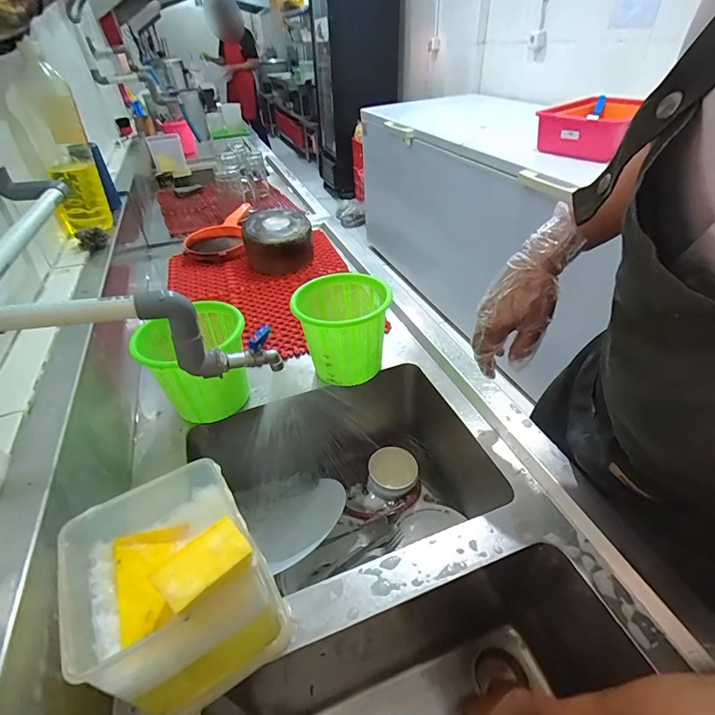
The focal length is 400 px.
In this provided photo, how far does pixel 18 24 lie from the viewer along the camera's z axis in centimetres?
69.9

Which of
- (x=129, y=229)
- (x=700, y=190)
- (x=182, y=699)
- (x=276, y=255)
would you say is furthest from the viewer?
(x=129, y=229)

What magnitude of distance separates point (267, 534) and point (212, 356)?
1.366 feet

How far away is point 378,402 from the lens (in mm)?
958

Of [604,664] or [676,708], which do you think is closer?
[676,708]

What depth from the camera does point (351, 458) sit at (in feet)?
2.748

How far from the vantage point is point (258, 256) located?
1.001 m

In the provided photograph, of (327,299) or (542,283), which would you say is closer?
(542,283)

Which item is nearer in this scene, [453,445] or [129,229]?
[453,445]

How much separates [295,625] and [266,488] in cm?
39.2

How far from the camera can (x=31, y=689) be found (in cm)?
28.3

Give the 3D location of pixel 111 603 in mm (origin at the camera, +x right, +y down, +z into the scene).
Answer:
(-211, 211, 345)

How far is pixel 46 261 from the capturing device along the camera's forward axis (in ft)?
2.444

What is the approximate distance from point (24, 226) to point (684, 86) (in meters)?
0.661

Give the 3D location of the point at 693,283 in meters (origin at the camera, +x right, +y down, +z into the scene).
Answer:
(0.191, -0.042, 0.229)

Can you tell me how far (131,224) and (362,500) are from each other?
1201 mm

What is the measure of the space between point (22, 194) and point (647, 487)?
0.968 m

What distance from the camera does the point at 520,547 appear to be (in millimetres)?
460

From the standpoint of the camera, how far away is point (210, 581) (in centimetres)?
28.6

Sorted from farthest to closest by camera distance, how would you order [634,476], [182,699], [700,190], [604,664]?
1. [604,664]
2. [634,476]
3. [182,699]
4. [700,190]

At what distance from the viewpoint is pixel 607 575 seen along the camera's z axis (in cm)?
43.3

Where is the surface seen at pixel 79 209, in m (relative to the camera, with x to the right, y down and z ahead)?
(-0.605, -0.321, 0.873)

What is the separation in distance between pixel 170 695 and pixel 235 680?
5.6 cm
